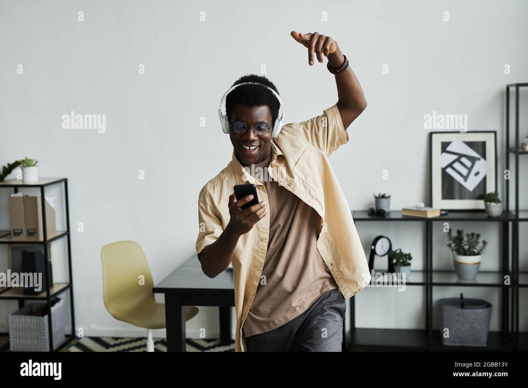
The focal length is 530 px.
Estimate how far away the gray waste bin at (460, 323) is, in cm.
317.0
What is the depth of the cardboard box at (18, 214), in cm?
335.7
